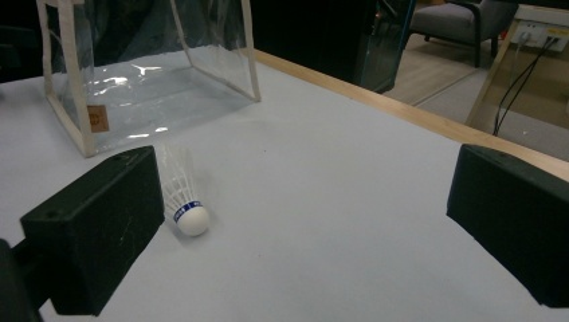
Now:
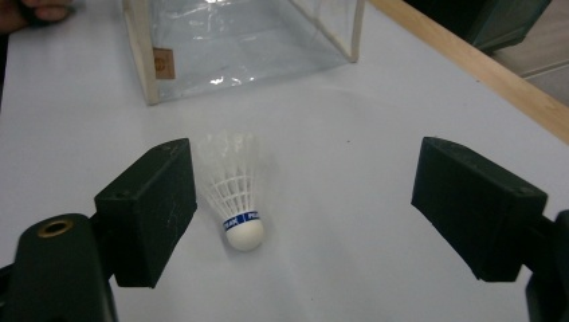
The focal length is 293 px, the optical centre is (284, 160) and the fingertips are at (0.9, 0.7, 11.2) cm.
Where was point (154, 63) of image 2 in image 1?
[90, 119]
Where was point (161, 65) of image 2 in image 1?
[96, 119]
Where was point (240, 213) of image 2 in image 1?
[186, 203]
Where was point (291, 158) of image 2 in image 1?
[222, 170]
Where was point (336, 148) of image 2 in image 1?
[257, 157]
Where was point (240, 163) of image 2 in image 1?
[179, 166]
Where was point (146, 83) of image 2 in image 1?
[83, 138]
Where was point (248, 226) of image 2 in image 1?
[195, 211]
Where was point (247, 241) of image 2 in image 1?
[195, 224]
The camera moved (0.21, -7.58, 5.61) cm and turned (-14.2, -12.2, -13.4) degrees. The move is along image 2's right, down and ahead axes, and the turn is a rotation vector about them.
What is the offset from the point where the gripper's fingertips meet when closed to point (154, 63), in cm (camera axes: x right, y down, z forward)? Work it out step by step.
Match in image 1: (90, 119)
Lens distortion: small
Corrected for the turn = (90, 119) rotated by (14.2, 12.2, 13.4) degrees = (180, 13)
Disparity in y = 13 - 63 = -50 px
Pixels from centre = 13 - 160 = -147 px
Depth = (focal length * move down - pixels from centre * move ahead) / disparity = (293 * (-7.58) - (-147) * 5.61) / (-50) = (-2220.94 - (-824.67)) / (-50) = -1396.27 / (-50) = 27.9 cm
Right of the camera = (x - centre x) * depth / focal length = (154 - 284) * 27.9 / 293 = -12.4 cm
Down from the camera = (y - centre y) * depth / focal length = (63 - 160) * 27.9 / 293 = -9.2 cm
From the fingertips = (right, down, depth) - fingertips = (-12.4, -9.2, 27.9) - (0.9, 0.7, 11.2) = (-13.3, -9.9, 16.7) cm
Would the fingertips close on that exact spot? no
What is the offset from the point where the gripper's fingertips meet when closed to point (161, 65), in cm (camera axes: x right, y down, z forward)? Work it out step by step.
Match in image 1: (96, 119)
Lens distortion: small
Corrected for the turn = (96, 119) rotated by (14.2, 12.2, 13.4) degrees = (185, 14)
Disparity in y = 14 - 65 = -51 px
Pixels from centre = 14 - 160 = -146 px
Depth = (focal length * move down - pixels from centre * move ahead) / disparity = (293 * (-7.58) - (-146) * 5.61) / (-51) = (-2220.94 - (-819.06)) / (-51) = -1401.88 / (-51) = 27.5 cm
Right of the camera ~ -11.6 cm
Down from the camera ~ -9.1 cm
From the fingertips = (right, down, depth) - fingertips = (-11.6, -9.1, 27.5) - (0.9, 0.7, 11.2) = (-12.5, -9.8, 16.3) cm
Would the fingertips close on that exact spot? no
